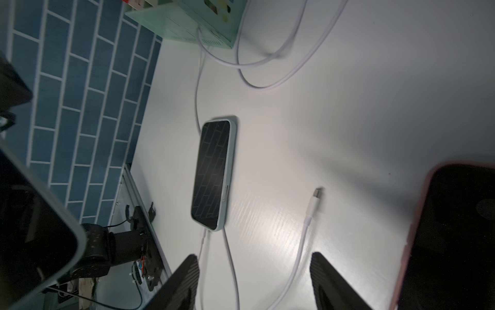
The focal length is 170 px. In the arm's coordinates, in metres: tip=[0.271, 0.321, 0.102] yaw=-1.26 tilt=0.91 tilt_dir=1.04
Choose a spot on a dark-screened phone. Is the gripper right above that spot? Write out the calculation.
Dark-screened phone: at (213, 174)
Spot straight below the gripper: (310, 231)
Offset right in the image ~ -0.138 m
Offset up in the image ~ 0.055 m
Image right, in the arm's axes = (cos(yaw), sin(yaw)) = (cos(-1.26), sin(-1.26)) = (0.306, -0.952)
Image up, in the arm's axes = (-sin(yaw), cos(yaw)) = (0.952, 0.306)
Move = offset right * image right + offset up * image up = -0.138 * (0.306, -0.952) + 0.055 * (0.952, 0.306) = (0.010, 0.148) m
Target = tip + move = (0.271, 0.321) + (0.010, 0.148) = (0.281, 0.469) m
Length of the move = sqrt(0.010**2 + 0.148**2) = 0.148 m
Lined up (within 0.02 m)? 0.148 >= 0.02, so no
